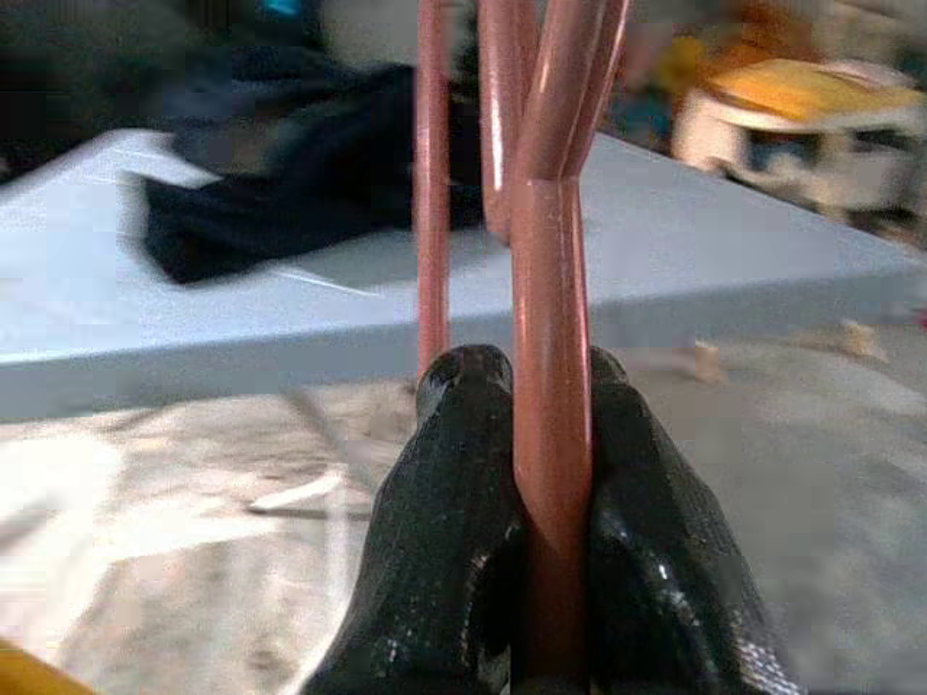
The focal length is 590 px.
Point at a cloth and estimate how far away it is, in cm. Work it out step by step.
Pixel: (326, 180)
Opposite edges: (276, 258), (279, 48)
Span in the image = √((279 − 276)² + (258 − 48)²) = 210 px
Actual span ≈ 13.7 cm
Depth = focal length × actual span / span in the image = 590 × 13.7 / 210 = 38.5 cm
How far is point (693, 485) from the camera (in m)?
0.066
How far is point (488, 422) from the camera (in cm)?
6.8
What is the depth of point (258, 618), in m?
0.993
